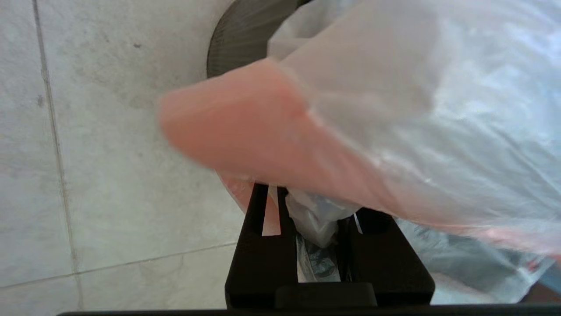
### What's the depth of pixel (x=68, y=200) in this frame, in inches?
12.0 inches

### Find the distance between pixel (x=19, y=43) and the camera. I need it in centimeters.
26.1 centimeters

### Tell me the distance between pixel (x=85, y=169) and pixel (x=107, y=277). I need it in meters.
0.138 meters

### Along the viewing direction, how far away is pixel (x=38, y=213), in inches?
11.7 inches

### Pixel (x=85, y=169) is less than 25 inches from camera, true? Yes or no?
Yes

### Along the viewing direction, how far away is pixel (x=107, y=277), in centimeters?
34.4 centimeters

